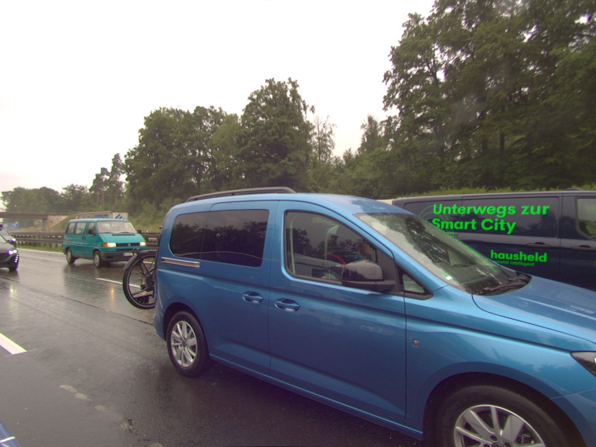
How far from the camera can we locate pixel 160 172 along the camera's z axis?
2979 inches

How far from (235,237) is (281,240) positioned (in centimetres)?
41

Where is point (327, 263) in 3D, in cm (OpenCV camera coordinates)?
(30, 40, 386)

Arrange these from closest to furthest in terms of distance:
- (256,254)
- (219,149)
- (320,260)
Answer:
(256,254) < (320,260) < (219,149)

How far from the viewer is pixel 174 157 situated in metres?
77.5

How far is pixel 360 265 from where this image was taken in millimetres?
3943

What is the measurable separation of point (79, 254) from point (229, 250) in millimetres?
14143

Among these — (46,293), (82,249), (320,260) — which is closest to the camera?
(320,260)

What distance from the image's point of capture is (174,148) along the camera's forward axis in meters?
76.6

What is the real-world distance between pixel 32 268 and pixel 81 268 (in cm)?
198

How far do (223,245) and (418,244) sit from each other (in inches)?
73.9

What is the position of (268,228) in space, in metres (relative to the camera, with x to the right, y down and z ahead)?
(-0.27, 0.04, 3.36)

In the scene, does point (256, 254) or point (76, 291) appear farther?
point (76, 291)

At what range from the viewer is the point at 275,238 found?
333cm

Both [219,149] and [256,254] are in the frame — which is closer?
[256,254]

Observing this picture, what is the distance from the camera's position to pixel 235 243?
322 centimetres

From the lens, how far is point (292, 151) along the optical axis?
62.2 m

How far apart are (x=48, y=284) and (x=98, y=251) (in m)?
4.09

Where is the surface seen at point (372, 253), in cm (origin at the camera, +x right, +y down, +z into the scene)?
(51, 20, 257)

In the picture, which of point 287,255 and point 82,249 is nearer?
point 287,255

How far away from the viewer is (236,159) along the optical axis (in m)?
61.6

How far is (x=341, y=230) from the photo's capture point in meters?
2.73

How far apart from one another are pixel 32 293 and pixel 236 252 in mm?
7946
